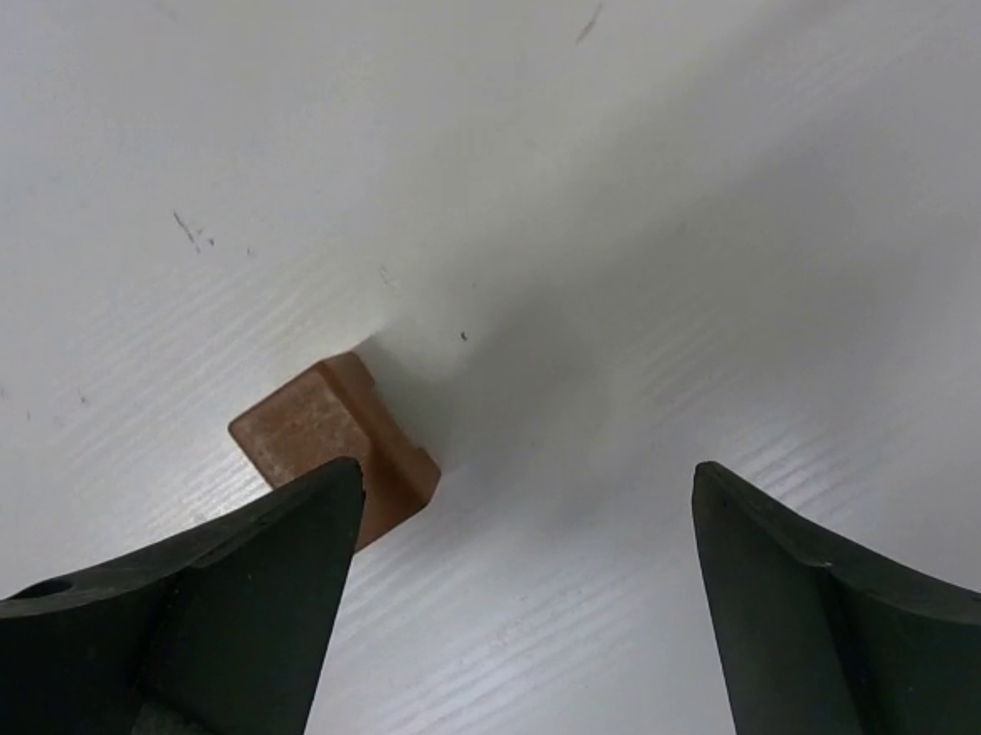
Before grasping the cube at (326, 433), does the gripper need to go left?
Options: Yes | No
Yes
